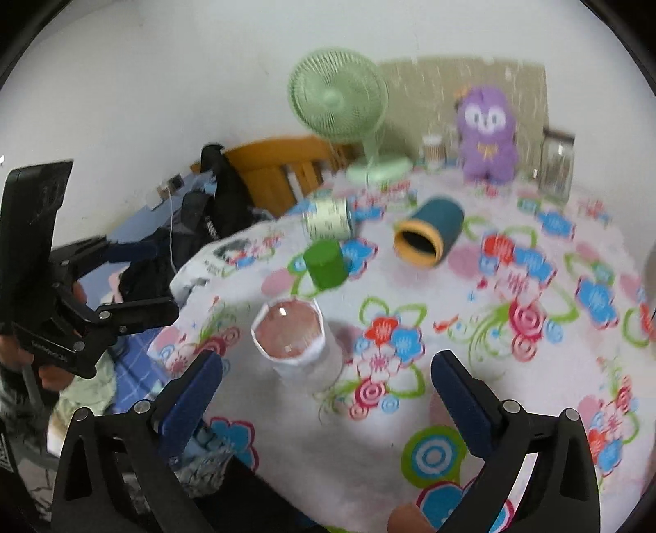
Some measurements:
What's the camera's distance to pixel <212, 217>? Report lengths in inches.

37 in.

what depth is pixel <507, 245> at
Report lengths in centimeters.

29 cm.

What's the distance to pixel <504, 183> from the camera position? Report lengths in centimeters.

41 cm.

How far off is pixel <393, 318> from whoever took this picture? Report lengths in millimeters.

270 mm.

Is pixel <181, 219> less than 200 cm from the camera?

Yes.

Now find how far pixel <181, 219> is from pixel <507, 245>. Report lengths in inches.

48 in.

